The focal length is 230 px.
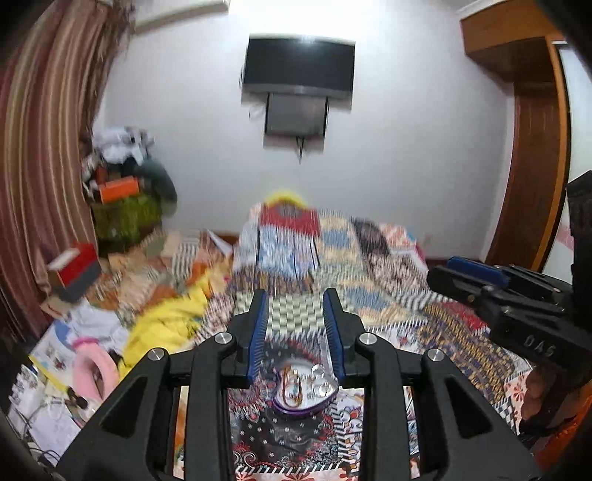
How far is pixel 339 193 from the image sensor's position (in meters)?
1.628

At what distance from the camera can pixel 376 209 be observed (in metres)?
1.679

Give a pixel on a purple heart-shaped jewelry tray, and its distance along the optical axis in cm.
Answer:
(309,405), 25.2 cm

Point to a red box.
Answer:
[74,269]

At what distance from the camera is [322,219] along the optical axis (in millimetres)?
961

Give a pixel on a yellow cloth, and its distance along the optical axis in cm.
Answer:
[166,329], 42.2 cm

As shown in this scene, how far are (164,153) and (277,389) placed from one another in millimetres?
1759

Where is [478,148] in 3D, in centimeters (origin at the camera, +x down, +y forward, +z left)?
(-80.5, 142.0, -161.6)

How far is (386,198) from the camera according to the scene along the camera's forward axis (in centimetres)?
163.9

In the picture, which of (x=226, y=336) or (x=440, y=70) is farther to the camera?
(x=440, y=70)

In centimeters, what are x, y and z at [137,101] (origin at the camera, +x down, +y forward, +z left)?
(-110.4, 124.3, 129.1)

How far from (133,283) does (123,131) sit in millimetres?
1216

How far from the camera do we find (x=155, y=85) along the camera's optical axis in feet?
3.975

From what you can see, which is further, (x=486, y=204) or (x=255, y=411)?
(x=486, y=204)

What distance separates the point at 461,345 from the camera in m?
0.333

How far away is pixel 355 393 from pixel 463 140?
2.030 metres

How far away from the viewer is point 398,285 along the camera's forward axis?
0.705 metres

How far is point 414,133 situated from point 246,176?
1.294 m

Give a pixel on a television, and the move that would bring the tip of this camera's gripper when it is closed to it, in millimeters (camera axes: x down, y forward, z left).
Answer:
(298, 66), offset (-1167, 1058, -7)

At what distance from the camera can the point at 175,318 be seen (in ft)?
1.486

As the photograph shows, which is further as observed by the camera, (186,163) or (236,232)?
(236,232)
